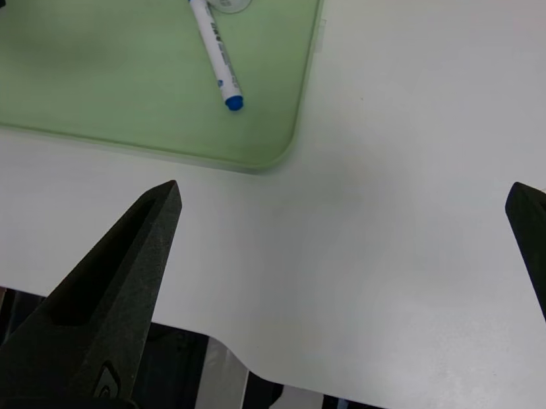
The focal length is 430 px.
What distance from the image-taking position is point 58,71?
0.42 metres

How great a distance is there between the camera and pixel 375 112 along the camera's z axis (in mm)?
350

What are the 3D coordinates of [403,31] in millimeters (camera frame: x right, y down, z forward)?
(109, -144, 353)

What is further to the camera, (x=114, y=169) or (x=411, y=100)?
(x=114, y=169)

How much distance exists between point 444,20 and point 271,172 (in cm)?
19.1

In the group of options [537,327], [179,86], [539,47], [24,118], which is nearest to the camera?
[537,327]

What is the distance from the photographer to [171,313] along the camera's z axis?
0.37m

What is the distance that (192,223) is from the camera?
0.38m

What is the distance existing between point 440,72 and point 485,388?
0.821ft

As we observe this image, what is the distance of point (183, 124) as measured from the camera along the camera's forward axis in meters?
0.39

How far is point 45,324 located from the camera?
75 millimetres

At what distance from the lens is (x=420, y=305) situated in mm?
322

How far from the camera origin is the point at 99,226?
395 mm

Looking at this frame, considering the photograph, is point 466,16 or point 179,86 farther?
point 179,86

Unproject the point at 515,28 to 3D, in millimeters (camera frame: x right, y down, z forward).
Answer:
(195, -142, 332)

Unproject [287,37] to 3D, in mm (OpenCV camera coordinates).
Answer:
(14, -144, 374)

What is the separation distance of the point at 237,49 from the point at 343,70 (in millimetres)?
96

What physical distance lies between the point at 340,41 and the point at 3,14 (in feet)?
1.10

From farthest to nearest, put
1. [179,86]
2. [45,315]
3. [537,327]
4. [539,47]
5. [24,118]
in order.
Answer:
[24,118] > [179,86] > [539,47] > [537,327] > [45,315]

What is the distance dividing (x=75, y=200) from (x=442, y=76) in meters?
0.34

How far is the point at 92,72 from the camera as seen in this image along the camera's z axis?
1.358ft

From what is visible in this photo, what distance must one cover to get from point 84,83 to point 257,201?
203 millimetres

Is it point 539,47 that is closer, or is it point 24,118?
point 539,47
